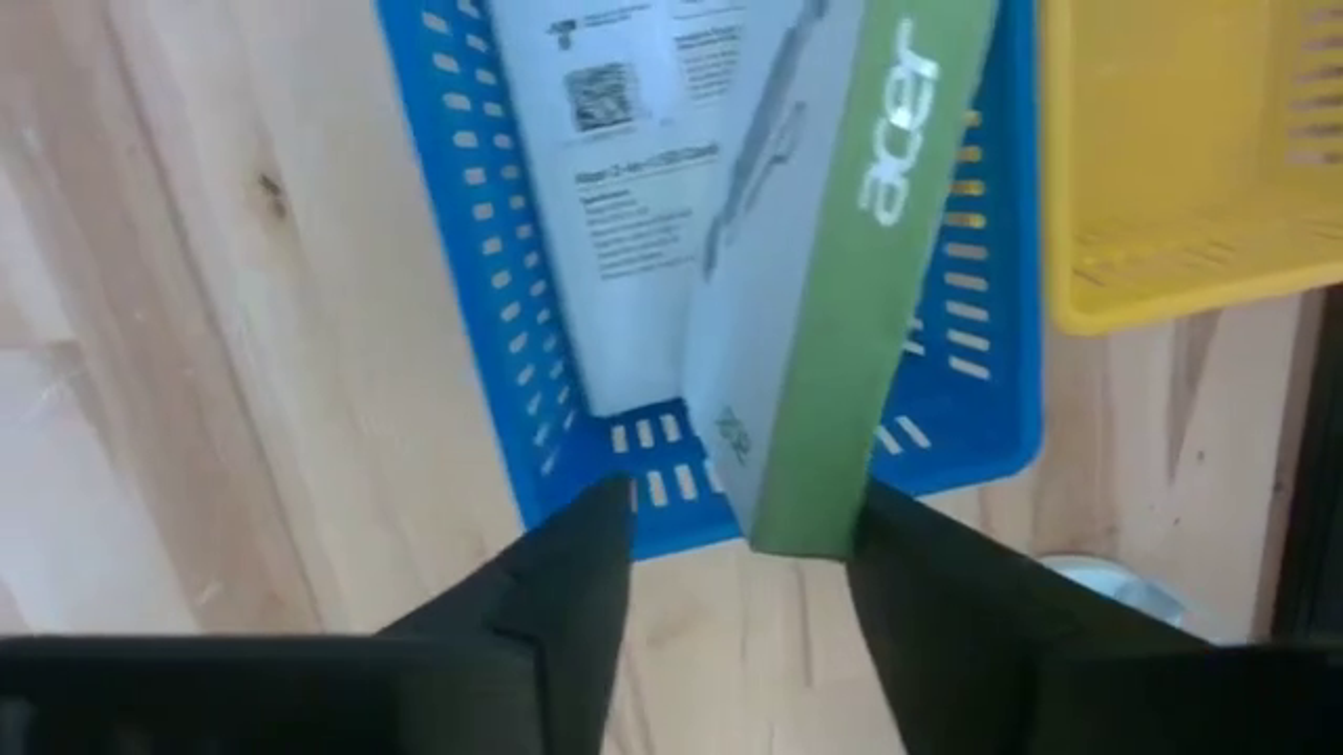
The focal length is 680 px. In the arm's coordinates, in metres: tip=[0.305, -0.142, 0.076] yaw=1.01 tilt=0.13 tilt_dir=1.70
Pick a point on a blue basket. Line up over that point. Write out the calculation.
Blue basket: pixel (957, 433)
Where the gripper would land: (738, 497)
Error right in the picture ≈ 0.058 m
Error up in the picture ≈ -0.006 m (measured parallel to the ground, though from here the point appears above the landing spot)
Picture right, in the arm's axes = (cos(yaw), sin(yaw)) = (cos(1.01), sin(1.01)) = (0.532, 0.847)
Picture up, in the arm's axes = (-sin(yaw), cos(yaw)) = (-0.847, 0.532)
Move = error right × picture right + error up × picture up = 0.058 × (0.532, 0.847) + (-0.006) × (-0.847, 0.532) = (0.036, 0.046) m
Goal = tip + move = (0.305, -0.142) + (0.036, 0.046) = (0.341, -0.096) m
Length of the move = √(0.036² + 0.046²) = 0.058 m
Lined up before moving (within 0.02 m)? 0.058 ≥ 0.02, so no
